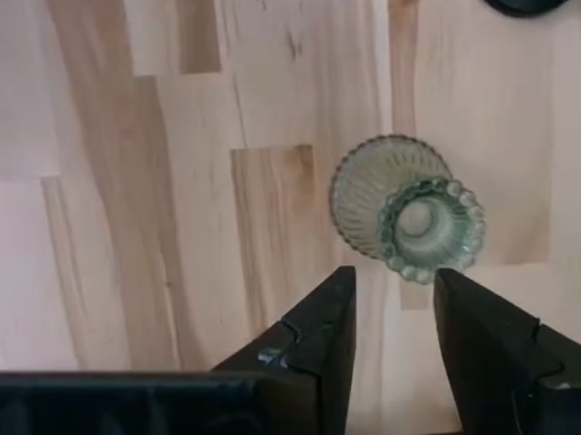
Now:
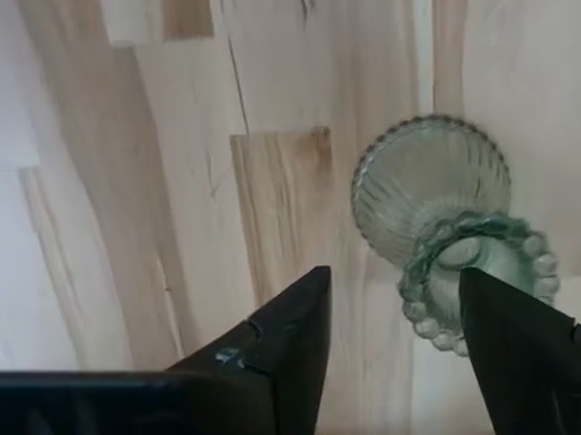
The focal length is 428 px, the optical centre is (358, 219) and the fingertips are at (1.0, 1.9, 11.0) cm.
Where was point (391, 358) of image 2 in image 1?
[364, 340]
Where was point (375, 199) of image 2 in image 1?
[348, 199]
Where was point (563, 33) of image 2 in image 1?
[486, 74]
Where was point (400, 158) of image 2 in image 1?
[368, 165]
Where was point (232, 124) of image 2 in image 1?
[232, 140]
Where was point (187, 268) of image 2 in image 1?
[186, 264]
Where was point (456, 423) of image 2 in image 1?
[421, 404]
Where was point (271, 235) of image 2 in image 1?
[262, 233]
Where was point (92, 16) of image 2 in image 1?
[122, 55]
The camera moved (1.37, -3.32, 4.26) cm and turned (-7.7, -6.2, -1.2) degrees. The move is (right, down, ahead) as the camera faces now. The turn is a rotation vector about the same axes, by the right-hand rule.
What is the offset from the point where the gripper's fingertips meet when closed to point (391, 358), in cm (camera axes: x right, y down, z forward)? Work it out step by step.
In image 1: (364, 340)
Lens distortion: small
Corrected for the turn = (364, 340) rotated by (7.7, 6.2, 1.2) degrees = (408, 281)
Shift in y = 281 − 358 = -77 px
Pixels from centre = 281 − 219 = 62 px
Depth = (focal length × move down − pixels from centre × move ahead) ÷ shift = (428 × (-3.32) − 62 × 4.26) ÷ (-77) = (-1420.96 − 264.12) ÷ (-77) = -1685.08 ÷ (-77) = 21.9 cm
Right of the camera = (x − centre x) × depth ÷ focal length = (391 − 358) × 21.9 ÷ 428 = 1.7 cm
Down from the camera = (y − centre y) × depth ÷ focal length = (358 − 219) × 21.9 ÷ 428 = 7.1 cm
From the fingertips = (right, down, depth) − fingertips = (1.7, 7.1, 21.9) − (1.0, 1.9, 11.0) = (0.7, 5.2, 10.9) cm
Would the fingertips close on that exact spot? no
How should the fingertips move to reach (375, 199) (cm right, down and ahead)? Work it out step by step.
In image 1: (348, 199)
Lens distortion: small
Corrected for the turn = (348, 199) rotated by (7.7, 6.2, 1.2) degrees = (396, 141)
Shift in y = 141 − 199 = -58 px
Pixels from centre = 141 − 219 = -78 px
Depth = (focal length × move down − pixels from centre × move ahead) ÷ shift = (428 × (-3.32) − (-78) × 4.26) ÷ (-58) = (-1420.96 − (-332.28)) ÷ (-58) = -1088.68 ÷ (-58) = 18.8 cm
Right of the camera = (x − centre x) × depth ÷ focal length = (375 − 358) × 18.8 ÷ 428 = 0.7 cm
Down from the camera = (y − centre y) × depth ÷ focal length = (199 − 219) × 18.8 ÷ 428 = -0.9 cm
From the fingertips = (right, down, depth) − fingertips = (0.7, -0.9, 18.8) − (1.0, 1.9, 11.0) = (-0.3, -2.8, 7.8) cm
Would the fingertips close on that exact spot? no
